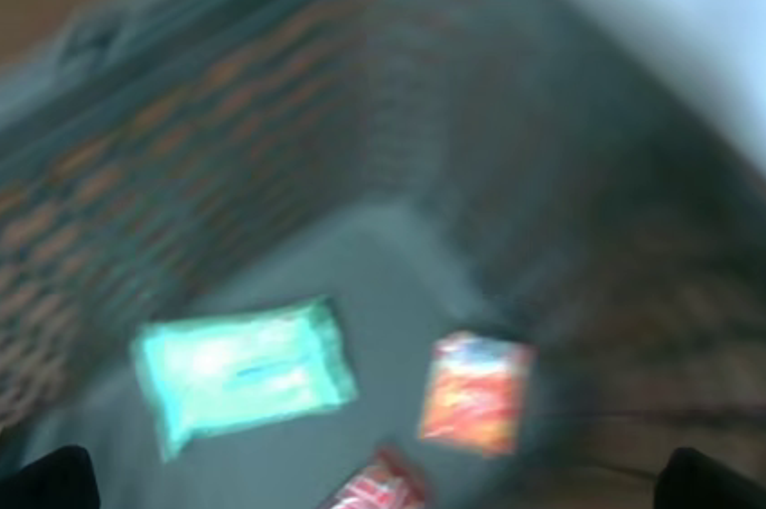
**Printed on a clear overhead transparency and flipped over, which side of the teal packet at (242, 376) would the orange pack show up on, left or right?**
Left.

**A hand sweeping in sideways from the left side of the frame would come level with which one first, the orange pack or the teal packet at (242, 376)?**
The teal packet.

